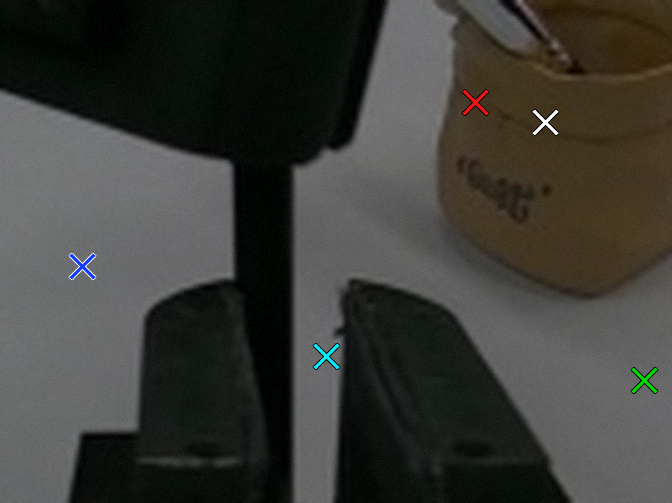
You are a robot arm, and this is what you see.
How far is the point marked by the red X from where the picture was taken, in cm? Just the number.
34.1
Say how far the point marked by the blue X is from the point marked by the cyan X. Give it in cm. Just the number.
10.5
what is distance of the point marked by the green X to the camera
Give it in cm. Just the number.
32.2
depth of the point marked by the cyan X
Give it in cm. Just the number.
33.7
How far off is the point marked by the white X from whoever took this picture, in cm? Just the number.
32.1
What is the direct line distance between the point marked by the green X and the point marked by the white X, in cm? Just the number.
7.9
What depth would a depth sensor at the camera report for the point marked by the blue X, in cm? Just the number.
38.6
